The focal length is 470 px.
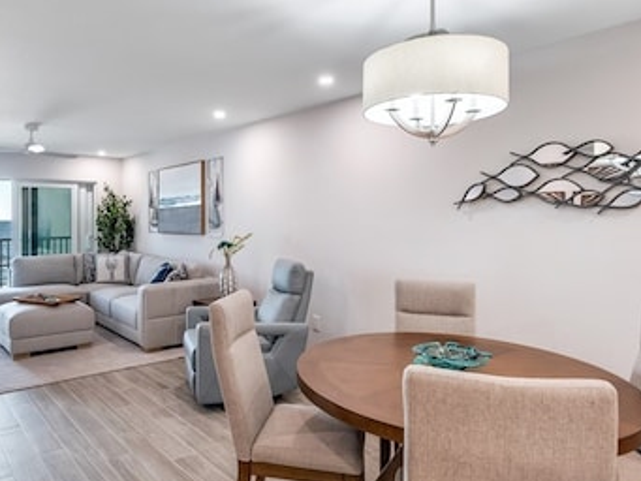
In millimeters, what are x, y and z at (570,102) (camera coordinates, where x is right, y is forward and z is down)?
(1398, 2923, -807)

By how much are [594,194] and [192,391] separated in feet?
9.78

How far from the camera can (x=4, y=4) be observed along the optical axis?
2.07 m

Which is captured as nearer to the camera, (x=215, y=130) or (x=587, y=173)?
(x=587, y=173)

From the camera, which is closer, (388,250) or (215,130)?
(388,250)

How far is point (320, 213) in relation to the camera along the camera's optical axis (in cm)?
439

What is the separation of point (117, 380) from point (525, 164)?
351 cm

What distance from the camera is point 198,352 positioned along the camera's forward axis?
11.0 feet

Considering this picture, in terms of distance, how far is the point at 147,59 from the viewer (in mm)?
2959

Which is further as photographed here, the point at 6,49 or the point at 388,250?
the point at 388,250

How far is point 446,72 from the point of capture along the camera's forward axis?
1732mm

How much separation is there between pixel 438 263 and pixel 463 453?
2355 mm

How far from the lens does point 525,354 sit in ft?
7.68

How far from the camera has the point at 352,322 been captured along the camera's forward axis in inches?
164

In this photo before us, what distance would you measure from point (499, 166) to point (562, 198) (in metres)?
0.44

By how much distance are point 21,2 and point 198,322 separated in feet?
8.62

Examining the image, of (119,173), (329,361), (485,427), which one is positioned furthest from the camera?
(119,173)

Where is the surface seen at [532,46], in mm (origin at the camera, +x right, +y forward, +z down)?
(1251, 3033, -1193)

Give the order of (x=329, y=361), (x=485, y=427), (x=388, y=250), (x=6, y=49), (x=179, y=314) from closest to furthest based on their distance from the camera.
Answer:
(x=485, y=427) < (x=329, y=361) < (x=6, y=49) < (x=388, y=250) < (x=179, y=314)

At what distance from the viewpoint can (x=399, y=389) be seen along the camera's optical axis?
72.1 inches

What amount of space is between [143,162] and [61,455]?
17.0 feet

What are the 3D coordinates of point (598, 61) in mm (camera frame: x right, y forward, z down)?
(1503, 2830, -1008)

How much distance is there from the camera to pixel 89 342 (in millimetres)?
4827
